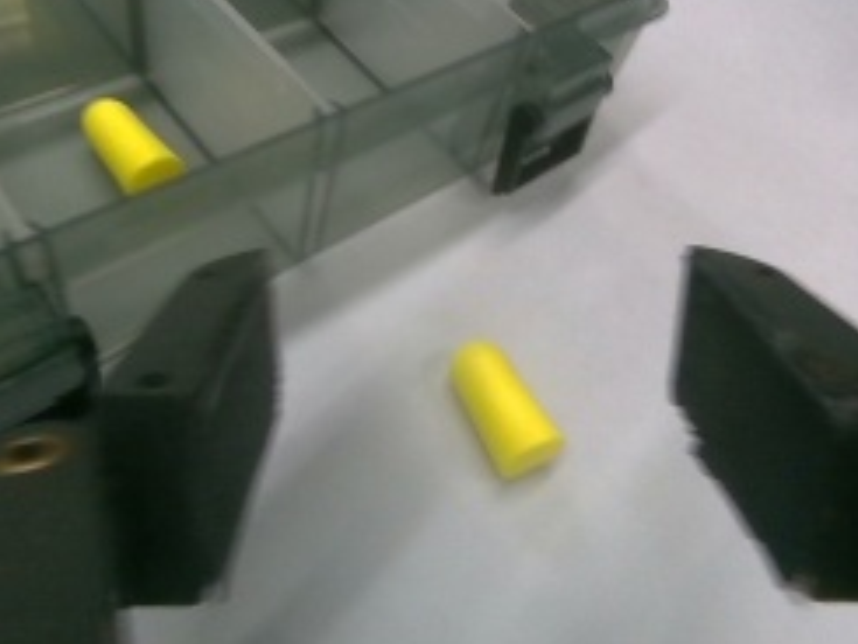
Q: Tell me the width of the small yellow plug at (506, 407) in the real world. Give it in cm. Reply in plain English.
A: Edge to edge, the small yellow plug at (506, 407) spans 1.2 centimetres.
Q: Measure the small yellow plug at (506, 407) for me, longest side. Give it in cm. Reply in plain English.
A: In real life, the small yellow plug at (506, 407) is about 2.5 centimetres long.
